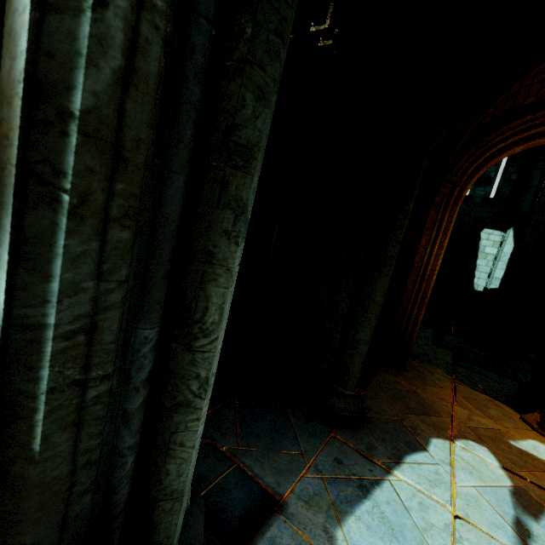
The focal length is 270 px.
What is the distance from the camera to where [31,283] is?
49cm

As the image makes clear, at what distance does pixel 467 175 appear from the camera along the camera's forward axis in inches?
183

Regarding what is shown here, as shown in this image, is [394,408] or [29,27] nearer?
[29,27]

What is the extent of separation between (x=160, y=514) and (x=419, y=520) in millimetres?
2078

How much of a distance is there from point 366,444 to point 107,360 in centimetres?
296

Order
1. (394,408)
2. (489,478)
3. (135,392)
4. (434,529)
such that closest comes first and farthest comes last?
(135,392) < (434,529) < (489,478) < (394,408)

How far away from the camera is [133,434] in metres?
0.95

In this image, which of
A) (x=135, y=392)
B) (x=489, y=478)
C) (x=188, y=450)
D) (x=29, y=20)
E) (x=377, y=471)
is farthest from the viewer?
(x=489, y=478)

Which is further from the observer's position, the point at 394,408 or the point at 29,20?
the point at 394,408

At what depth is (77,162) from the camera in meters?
0.47

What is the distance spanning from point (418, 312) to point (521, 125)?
11.0 feet

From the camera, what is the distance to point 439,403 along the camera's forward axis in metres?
4.03

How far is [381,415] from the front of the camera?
3.34 meters

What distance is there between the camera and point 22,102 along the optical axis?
0.44 metres

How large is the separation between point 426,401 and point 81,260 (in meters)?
4.74

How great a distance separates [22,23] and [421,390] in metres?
5.25

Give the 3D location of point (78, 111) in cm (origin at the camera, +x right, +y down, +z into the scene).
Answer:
(-32, -27, 45)

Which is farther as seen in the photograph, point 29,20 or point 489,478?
point 489,478

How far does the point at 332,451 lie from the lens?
259 centimetres

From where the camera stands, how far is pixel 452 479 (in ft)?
8.52

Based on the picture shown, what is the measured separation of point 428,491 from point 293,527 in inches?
52.9

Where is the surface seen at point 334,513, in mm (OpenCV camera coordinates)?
(452, 1766, 1993)

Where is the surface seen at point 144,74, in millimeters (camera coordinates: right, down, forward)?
(-242, -374, 514)
